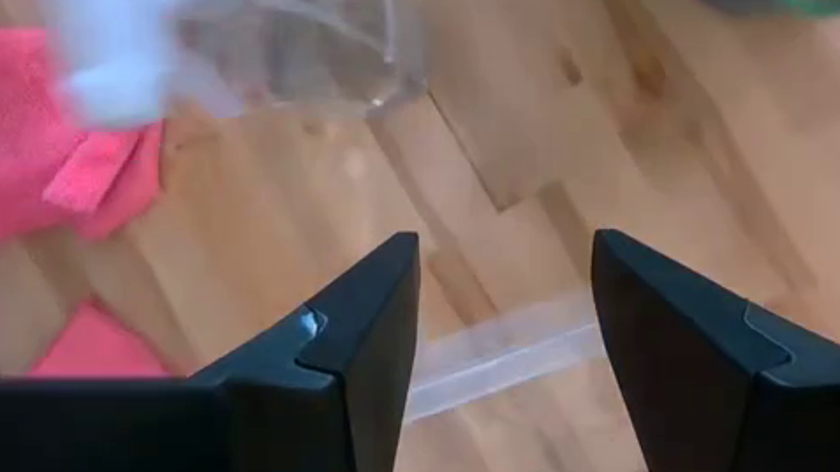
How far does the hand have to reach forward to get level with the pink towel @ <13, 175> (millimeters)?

245 mm.

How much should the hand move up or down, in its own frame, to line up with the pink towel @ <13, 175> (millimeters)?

80 mm down.

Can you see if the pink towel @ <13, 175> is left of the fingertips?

Yes.

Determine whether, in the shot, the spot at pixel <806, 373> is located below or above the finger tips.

Below.

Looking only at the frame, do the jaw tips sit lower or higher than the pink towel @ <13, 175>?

Lower.

